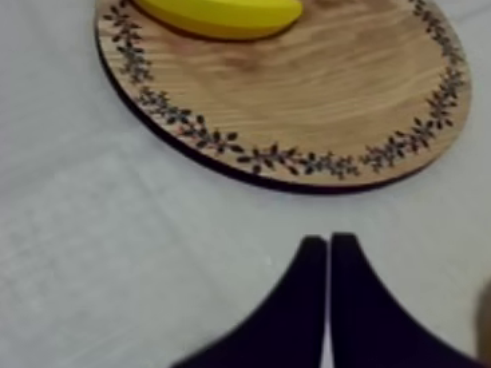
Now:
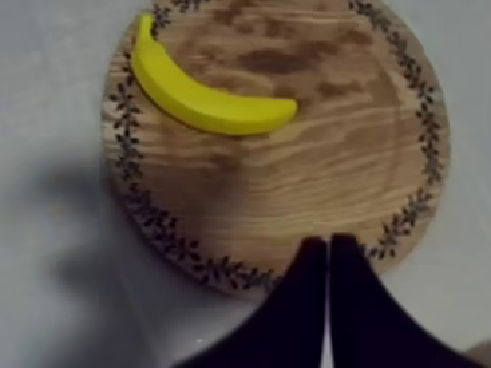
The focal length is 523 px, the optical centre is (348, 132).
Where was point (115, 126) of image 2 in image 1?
[114, 40]
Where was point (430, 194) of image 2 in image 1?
[459, 72]
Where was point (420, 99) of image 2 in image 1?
[412, 2]
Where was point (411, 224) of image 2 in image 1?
[454, 97]
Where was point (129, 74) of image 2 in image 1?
out of view
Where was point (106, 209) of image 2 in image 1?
[115, 122]
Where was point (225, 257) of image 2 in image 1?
[272, 146]
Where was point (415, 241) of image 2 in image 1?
[465, 110]
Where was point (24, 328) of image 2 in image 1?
[20, 284]
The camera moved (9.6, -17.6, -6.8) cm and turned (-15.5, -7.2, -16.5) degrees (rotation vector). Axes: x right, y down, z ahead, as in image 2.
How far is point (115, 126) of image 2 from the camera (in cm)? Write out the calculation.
Same point in image 1: (114, 40)
Lens distortion: too large to triangulate
Depth by eye ≈ 36.7 cm
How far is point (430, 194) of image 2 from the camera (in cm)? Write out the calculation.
Same point in image 1: (459, 72)
Lens distortion: small
With the camera's turn undone = (459, 72) rotated by (15.5, 7.2, 16.5) degrees = (575, -34)
Disparity in y = -34 − 194 = -228 px
Pixels from centre = -34 − 132 = -166 px
Depth = (focal length × move down − pixels from centre × move ahead) ÷ disparity = (523 × (-17.6) − (-166) × (-6.8)) ÷ (-228) = (-9204.8 − 1128.8) ÷ (-228) = -10333.6 ÷ (-228) = 45.3 cm
